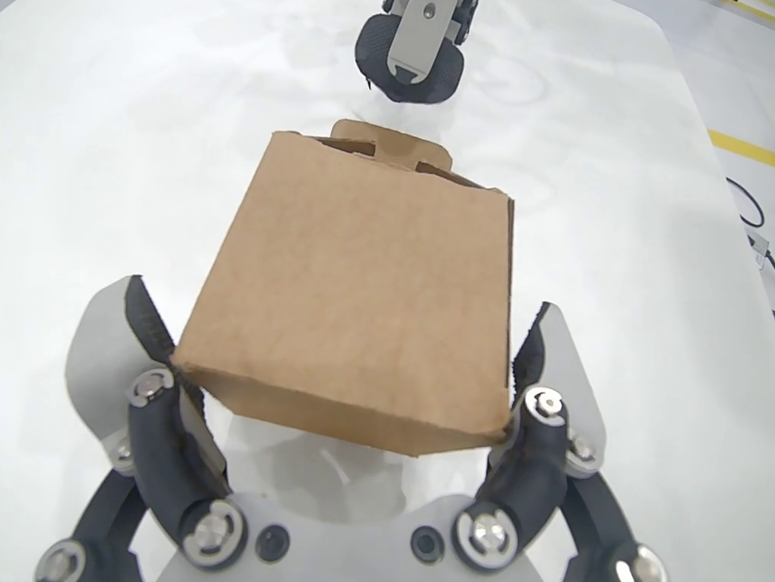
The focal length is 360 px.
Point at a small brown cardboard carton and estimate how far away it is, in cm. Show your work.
Position in the image: (361, 292)
Opposite edges: (220, 249), (510, 319)
Size in pixels = √((510 − 220)² + (319 − 249)²) = 298 px
Actual size ≈ 8.0 cm
Depth = focal length × actual size / size in pixels = 360 × 8.0 / 298 = 9.7 cm
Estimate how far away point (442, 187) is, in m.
0.119
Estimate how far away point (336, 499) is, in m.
0.141
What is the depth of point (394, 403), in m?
0.082
